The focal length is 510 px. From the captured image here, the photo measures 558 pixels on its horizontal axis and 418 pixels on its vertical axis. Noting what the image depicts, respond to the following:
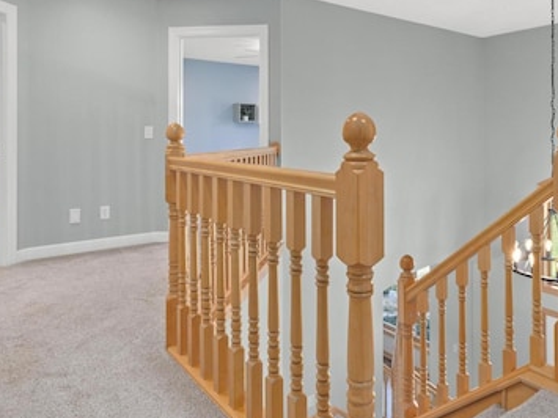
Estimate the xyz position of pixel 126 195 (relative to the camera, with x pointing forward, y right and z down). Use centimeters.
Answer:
(478, -134, -13)

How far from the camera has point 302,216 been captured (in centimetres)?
141

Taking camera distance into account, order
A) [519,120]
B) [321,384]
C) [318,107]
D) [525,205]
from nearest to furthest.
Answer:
[321,384] < [525,205] < [318,107] < [519,120]

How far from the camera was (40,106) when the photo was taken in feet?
14.1

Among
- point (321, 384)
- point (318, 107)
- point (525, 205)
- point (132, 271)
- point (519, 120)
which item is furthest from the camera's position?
point (519, 120)

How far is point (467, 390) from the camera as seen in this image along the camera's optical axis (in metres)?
2.76

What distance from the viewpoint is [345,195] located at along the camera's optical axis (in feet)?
3.97

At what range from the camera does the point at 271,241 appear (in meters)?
1.54

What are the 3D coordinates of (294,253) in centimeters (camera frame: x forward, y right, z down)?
(140, 5, 12)

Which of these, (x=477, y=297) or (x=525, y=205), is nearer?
(x=525, y=205)

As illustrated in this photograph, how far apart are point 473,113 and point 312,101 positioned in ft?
8.36

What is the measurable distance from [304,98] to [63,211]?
2.27 meters

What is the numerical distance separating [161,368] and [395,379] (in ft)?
5.29

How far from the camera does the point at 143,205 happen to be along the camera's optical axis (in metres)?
4.87

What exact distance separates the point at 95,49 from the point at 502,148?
4.65 meters

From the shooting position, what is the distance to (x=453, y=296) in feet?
21.3

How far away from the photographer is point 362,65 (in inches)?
203

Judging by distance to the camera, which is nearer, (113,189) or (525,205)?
(525,205)

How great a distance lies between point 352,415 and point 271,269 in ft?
1.48

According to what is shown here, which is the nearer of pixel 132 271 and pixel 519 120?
pixel 132 271

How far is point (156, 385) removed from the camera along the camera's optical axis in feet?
7.07

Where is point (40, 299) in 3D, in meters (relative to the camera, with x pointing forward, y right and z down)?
(3.35, -1.43, 0.53)

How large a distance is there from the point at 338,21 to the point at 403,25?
97 cm
